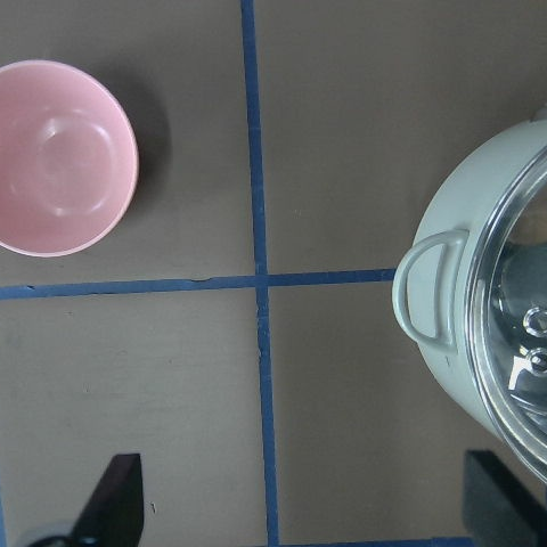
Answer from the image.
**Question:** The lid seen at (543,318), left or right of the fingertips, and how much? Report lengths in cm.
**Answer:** right by 19.7cm

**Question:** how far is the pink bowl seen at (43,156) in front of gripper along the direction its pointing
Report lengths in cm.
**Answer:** 26.6cm

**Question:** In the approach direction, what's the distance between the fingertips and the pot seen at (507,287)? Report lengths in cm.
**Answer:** 23.2cm

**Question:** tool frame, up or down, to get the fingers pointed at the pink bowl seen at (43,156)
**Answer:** up

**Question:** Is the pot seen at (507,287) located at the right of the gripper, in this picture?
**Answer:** yes

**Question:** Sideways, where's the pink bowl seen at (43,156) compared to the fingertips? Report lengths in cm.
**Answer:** left by 18.1cm

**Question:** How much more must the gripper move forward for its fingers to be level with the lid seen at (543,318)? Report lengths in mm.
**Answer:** 228mm

